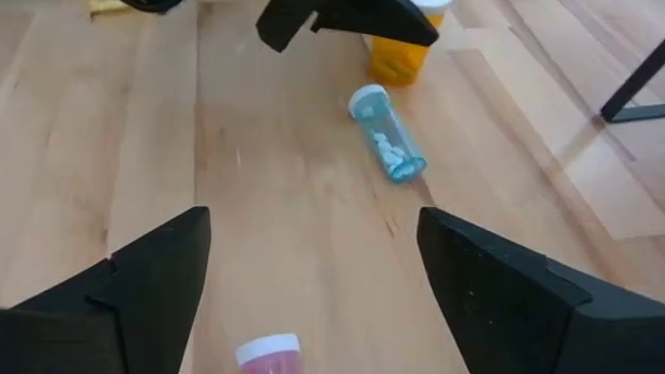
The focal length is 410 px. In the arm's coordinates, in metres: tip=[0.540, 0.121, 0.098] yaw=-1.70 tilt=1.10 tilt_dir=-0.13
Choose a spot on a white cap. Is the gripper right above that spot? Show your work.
White cap: pixel (265, 345)
Going straight down, the gripper lands at: (302, 343)
Gap right in the image ≈ -0.017 m
Gap up in the image ≈ -0.008 m
Image right, in the arm's axes = (cos(yaw), sin(yaw)) = (cos(-1.70), sin(-1.70)) = (-0.129, -0.992)
Image up, in the arm's axes = (-sin(yaw), cos(yaw)) = (0.992, -0.129)
Move = gap right × image right + gap up × image up = -0.017 × (-0.129, -0.992) + (-0.008) × (0.992, -0.129) = (-0.006, 0.018) m
New position = tip + move = (0.540, 0.121) + (-0.006, 0.018) = (0.534, 0.139) m
Length of the move = √((-0.006)² + 0.018²) = 0.019 m
Lined up (within 0.02 m)? 0.019 < 0.02, so yes
